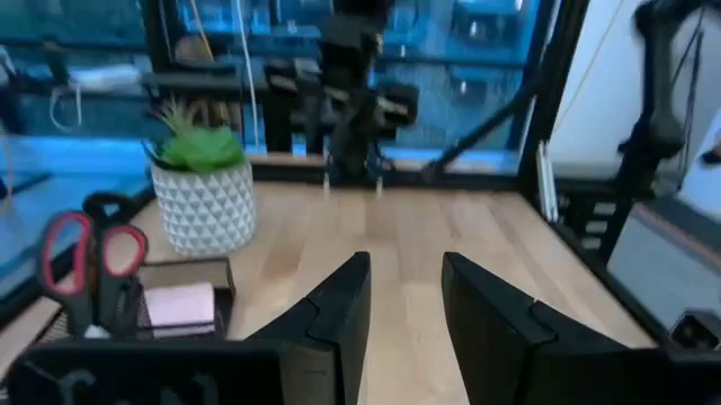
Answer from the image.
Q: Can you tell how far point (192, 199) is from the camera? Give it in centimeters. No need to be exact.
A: Approximately 46cm.
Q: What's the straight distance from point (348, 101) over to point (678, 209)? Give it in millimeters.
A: My estimate is 3281mm.
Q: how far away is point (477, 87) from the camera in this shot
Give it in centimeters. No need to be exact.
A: I'd say 275cm.
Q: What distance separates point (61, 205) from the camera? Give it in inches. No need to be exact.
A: 88in.
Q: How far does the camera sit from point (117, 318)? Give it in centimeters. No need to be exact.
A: The camera is 29cm from point (117, 318).
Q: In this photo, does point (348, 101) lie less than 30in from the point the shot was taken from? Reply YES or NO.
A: YES
